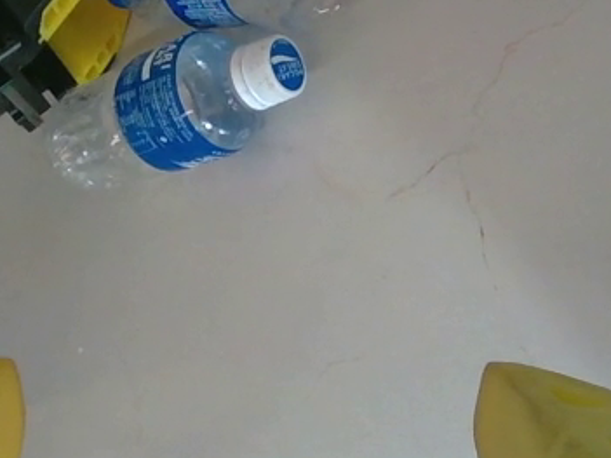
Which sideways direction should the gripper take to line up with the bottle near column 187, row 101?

left

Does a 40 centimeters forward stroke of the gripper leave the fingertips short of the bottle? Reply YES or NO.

NO

